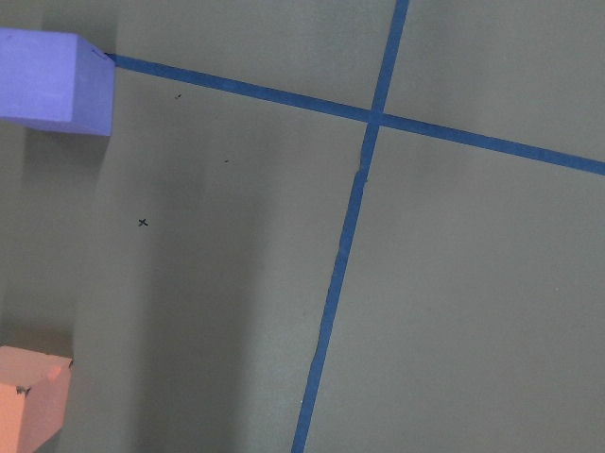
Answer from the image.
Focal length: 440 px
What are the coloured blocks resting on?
They are resting on a grey surface marked with blue lines.

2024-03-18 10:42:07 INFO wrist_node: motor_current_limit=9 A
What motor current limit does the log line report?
The log line reports a motor current limit of 9 A.

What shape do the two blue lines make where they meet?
They form a cross.

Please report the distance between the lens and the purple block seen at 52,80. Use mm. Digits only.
290

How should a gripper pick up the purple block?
Grip it gently by opposite sides.

